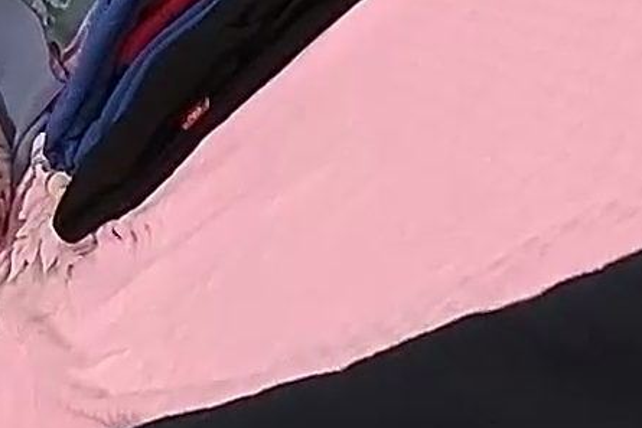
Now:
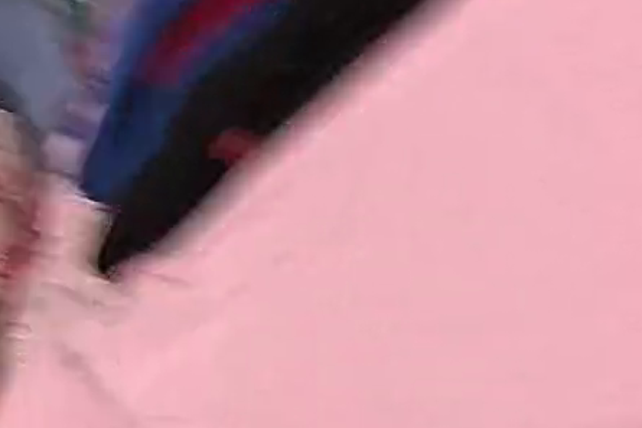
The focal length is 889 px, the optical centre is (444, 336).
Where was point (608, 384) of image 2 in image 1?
[473, 246]
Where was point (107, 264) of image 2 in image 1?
[65, 224]
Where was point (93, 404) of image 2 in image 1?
[45, 353]
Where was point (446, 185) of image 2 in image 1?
[361, 120]
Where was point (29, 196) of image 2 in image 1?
[0, 185]
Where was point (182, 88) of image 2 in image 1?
[145, 63]
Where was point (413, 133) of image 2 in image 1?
[339, 84]
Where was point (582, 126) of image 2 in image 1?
[475, 57]
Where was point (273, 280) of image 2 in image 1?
[211, 219]
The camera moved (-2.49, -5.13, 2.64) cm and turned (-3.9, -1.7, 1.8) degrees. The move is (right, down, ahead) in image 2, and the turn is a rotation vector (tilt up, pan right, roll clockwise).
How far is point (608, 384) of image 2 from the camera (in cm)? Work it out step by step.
Match in image 1: (473, 246)
Lens distortion: small
Corrected for the turn = (473, 246) rotated by (3.9, 1.7, -1.8) degrees = (496, 183)
Shift in y = 183 - 384 = -201 px
Pixels from centre = 183 - 336 = -153 px
Depth = (focal length · move down - pixels from centre · move ahead) / shift = (889 · (-5.13) - (-153) · 2.64) / (-201) = (-4560.57 - (-403.92)) / (-201) = -4156.65 / (-201) = 20.7 cm
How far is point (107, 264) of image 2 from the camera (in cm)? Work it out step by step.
Match in image 1: (65, 224)
Lens distortion: too large to triangulate
Depth ≈ 46.8 cm
